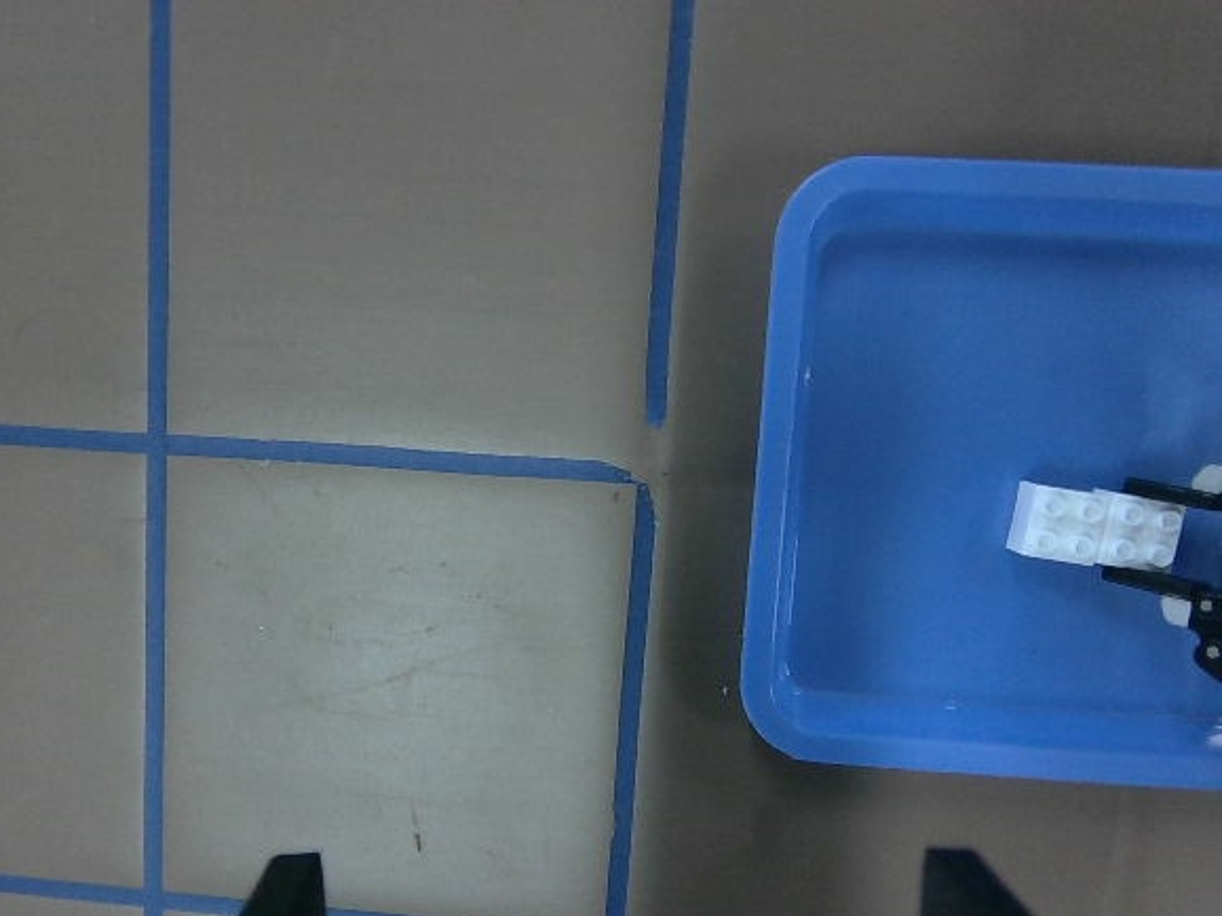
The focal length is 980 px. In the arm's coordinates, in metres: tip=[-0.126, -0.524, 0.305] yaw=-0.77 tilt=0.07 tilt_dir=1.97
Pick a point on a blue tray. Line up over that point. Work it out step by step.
Blue tray: at (990, 326)
Where the gripper would land: (625, 572)
Gap right in the picture ≈ 0.167 m
Gap up in the picture ≈ 0.112 m
Picture right, in the arm's axes = (cos(yaw), sin(yaw)) = (cos(-0.77), sin(-0.77)) = (0.718, -0.696)
Picture up, in the arm's axes = (-sin(yaw), cos(yaw)) = (0.696, 0.718)
Move = gap right * picture right + gap up * picture up = 0.167 * (0.718, -0.696) + 0.112 * (0.696, 0.718) = (0.198, -0.036) m
New position = tip + move = (-0.126, -0.524) + (0.198, -0.036) = (0.072, -0.560) m
Length of the move = sqrt(0.198^2 + (-0.036)^2) = 0.201 m
Lined up already (within 0.02 m)? 0.201 >= 0.02, so no
